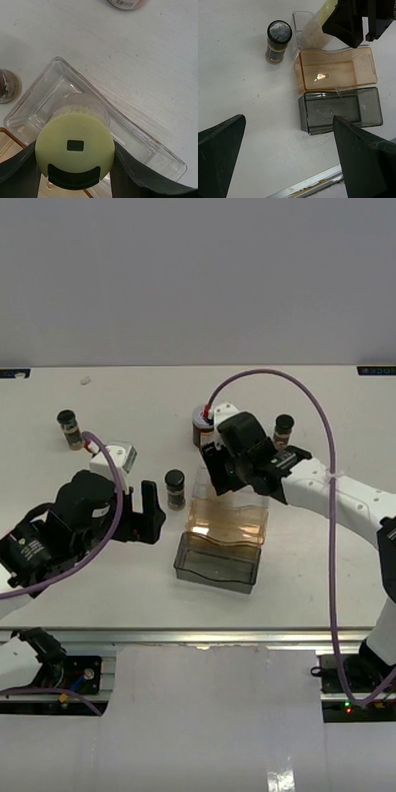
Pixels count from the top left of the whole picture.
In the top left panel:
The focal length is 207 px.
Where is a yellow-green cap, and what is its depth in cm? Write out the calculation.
Location: (73, 143)
Opposite edges: (37, 139), (113, 145)
Span in the image = √((113 - 37)² + (145 - 139)²) = 76 px
Real span ≈ 4.6 cm
Depth = focal length × real span / span in the image = 207 × 4.6 / 76 = 12.5 cm
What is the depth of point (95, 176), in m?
0.122
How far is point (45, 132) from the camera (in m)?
0.122
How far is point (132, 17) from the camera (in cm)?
23.8
